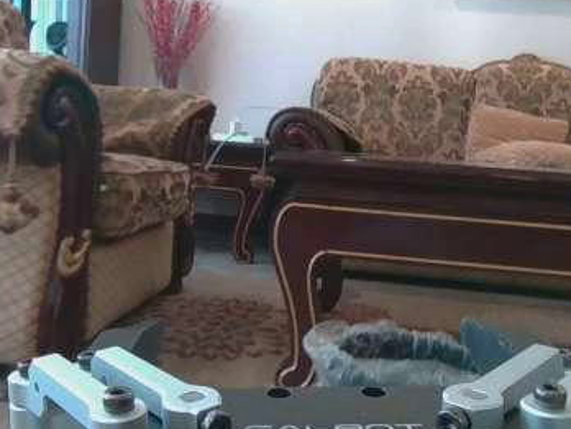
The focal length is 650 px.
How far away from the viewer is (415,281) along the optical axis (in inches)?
98.86

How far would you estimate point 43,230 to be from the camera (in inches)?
51.00

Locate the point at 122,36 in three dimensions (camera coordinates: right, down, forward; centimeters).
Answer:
(-91.9, -99.8, 357.6)

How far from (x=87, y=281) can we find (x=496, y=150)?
5.910ft

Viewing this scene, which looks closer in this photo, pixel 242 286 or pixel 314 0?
pixel 242 286

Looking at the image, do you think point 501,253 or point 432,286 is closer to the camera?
point 501,253

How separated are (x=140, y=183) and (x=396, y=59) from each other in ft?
7.129

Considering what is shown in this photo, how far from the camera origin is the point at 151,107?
2.058 m

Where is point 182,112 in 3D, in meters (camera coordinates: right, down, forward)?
(-0.326, -0.323, 2.034)

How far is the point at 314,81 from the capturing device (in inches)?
135.78

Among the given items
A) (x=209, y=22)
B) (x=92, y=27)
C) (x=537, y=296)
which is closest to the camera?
(x=537, y=296)

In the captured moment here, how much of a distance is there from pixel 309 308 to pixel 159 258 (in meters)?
0.721

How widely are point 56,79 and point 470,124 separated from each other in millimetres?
2234

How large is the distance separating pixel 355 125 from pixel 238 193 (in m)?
0.708

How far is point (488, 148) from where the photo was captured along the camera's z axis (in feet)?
8.916

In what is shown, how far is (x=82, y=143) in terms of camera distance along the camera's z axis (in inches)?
51.85

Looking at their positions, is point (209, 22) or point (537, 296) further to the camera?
point (209, 22)

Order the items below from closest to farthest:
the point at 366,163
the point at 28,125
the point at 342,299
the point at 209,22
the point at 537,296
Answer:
the point at 28,125
the point at 366,163
the point at 342,299
the point at 537,296
the point at 209,22

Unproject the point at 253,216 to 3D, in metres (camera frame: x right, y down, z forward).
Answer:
(-0.136, 0.005, 2.736)

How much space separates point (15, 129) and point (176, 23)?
2476mm

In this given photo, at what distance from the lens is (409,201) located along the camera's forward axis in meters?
1.315

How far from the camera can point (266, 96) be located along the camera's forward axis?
3.486m

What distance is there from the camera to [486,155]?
257.9 cm
